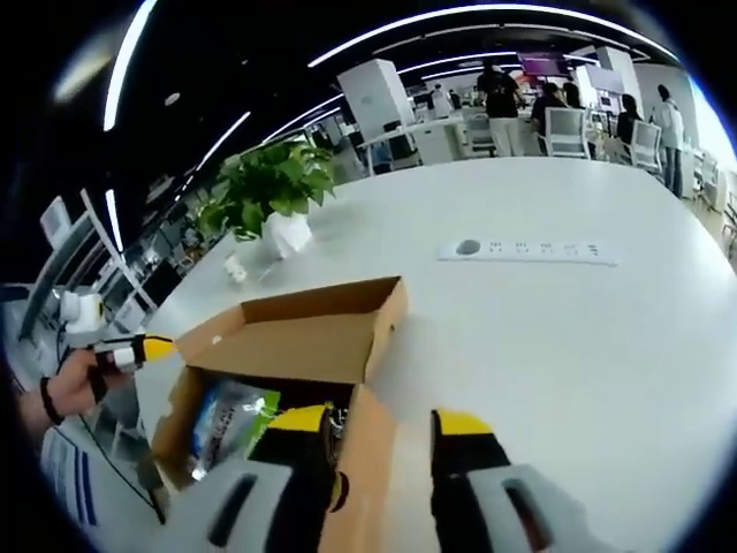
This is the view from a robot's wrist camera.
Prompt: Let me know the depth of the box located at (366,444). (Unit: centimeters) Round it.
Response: Approximately 14 cm.

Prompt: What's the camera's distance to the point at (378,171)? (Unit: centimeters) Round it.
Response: It's 369 cm away.

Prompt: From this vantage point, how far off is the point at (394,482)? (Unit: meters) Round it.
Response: 0.17 m.

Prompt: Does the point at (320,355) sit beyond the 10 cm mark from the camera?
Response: yes

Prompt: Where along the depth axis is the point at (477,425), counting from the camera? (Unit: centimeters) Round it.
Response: Its depth is about 9 cm.

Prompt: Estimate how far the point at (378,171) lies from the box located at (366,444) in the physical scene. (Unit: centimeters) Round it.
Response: I'd say 419 cm.

